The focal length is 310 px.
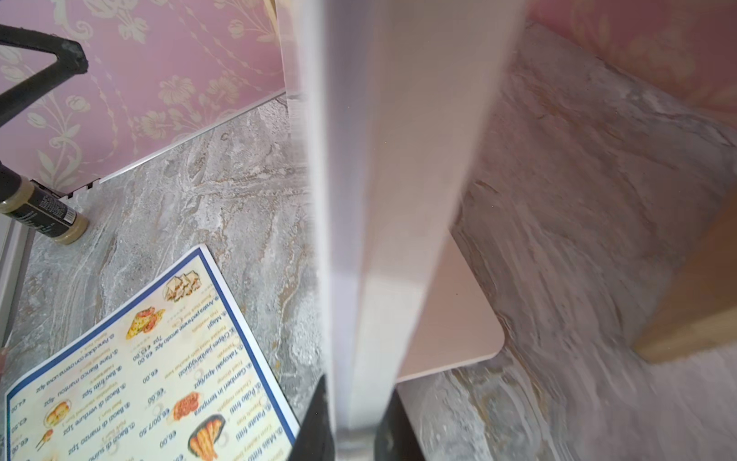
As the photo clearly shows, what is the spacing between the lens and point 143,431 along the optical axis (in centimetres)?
24.2

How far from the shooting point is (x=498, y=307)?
0.816 ft

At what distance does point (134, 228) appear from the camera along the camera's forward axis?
0.35m

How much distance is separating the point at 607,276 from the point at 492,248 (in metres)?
0.08

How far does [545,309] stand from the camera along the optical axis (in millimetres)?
243

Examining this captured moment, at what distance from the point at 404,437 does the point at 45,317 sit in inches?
16.67

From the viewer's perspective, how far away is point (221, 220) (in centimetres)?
33.3

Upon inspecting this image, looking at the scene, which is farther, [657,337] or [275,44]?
[275,44]

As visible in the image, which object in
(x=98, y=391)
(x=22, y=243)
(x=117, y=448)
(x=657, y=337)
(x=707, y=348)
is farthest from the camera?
(x=22, y=243)

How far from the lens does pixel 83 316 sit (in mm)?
300

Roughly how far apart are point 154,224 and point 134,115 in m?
0.20

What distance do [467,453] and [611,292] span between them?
152 millimetres

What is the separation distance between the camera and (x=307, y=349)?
25.4 centimetres

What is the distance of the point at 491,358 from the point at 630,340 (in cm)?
9.4

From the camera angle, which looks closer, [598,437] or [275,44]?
[598,437]

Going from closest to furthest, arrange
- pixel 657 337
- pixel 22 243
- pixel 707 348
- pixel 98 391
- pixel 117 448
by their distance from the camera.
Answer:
pixel 707 348, pixel 657 337, pixel 117 448, pixel 98 391, pixel 22 243

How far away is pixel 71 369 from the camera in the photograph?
27.6cm

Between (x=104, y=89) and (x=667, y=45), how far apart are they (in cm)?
66.8

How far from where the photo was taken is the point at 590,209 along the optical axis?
0.905 feet

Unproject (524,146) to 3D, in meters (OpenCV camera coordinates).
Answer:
(0.159, -0.080, 0.318)

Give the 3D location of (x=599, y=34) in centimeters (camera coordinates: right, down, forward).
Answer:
(27.1, -21.5, 36.4)

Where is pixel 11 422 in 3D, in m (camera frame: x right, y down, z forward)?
(-0.315, 0.158, 0.261)

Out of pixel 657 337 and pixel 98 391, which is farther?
pixel 98 391
